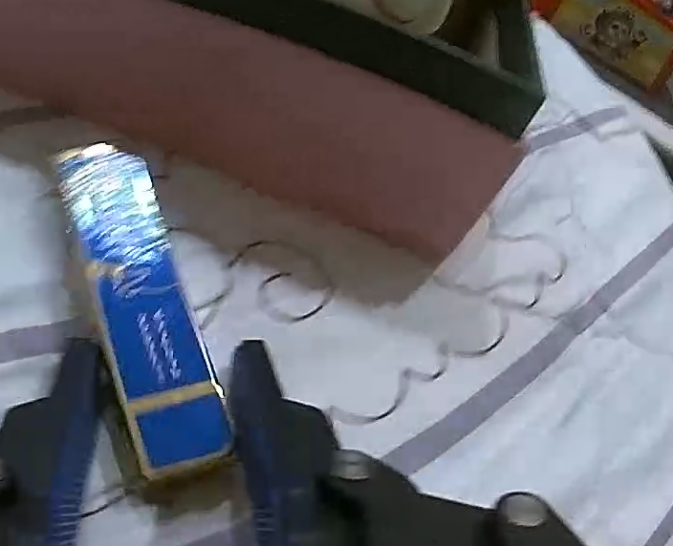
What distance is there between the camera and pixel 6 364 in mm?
107

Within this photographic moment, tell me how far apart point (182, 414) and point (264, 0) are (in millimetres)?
86

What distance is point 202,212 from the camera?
0.474ft

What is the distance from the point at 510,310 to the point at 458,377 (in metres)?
0.029

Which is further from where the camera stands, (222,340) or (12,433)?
(222,340)

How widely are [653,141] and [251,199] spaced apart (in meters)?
1.020

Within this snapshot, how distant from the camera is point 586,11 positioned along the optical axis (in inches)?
37.96

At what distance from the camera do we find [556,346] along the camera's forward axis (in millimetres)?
159

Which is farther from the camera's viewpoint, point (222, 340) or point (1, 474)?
point (222, 340)

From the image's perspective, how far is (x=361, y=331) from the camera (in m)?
0.141

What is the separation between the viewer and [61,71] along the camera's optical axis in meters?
0.137

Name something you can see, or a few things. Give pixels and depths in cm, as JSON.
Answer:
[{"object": "red toy box", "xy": [613, 15], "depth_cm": 95.4}]

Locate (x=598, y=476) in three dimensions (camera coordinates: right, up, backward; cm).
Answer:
(7.4, -5.4, -14.1)

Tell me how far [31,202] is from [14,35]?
0.047 m

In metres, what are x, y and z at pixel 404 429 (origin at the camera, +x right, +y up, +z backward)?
(0.017, -0.035, -0.131)

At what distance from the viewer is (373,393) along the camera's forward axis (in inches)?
5.24

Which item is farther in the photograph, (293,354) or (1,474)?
(293,354)

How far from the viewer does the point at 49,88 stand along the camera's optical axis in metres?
0.142
